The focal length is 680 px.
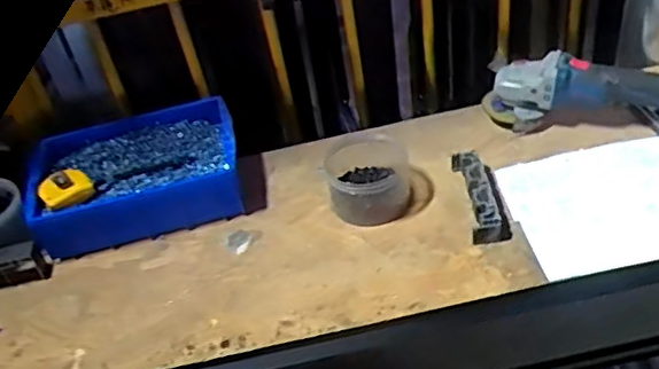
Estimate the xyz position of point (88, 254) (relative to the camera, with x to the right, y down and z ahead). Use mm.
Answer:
(-338, 99, 961)

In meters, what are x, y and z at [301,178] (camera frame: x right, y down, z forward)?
(-0.043, -0.010, 1.049)

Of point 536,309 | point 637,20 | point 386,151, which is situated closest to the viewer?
point 536,309

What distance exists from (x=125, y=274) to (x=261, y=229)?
0.195 metres

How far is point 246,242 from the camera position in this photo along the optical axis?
956 millimetres

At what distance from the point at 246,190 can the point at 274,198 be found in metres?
0.049

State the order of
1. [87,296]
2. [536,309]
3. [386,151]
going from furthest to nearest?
[386,151] > [87,296] > [536,309]

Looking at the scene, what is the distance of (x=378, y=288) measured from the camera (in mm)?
859

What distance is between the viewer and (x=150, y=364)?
811mm

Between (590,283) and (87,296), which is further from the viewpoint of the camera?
(87,296)

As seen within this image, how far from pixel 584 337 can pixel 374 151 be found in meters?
0.387

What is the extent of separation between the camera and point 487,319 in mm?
782

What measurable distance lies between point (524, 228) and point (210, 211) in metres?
0.436

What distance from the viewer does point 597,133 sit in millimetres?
1039

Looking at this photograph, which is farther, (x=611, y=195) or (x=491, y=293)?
(x=611, y=195)

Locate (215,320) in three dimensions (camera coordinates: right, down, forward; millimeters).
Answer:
(-142, 169, 850)

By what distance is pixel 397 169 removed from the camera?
1.007m

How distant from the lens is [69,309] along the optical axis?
899 mm

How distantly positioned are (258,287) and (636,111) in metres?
0.626

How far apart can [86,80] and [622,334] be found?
87.7 centimetres

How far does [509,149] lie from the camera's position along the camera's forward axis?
3.431 ft

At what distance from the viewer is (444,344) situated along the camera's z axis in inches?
30.29
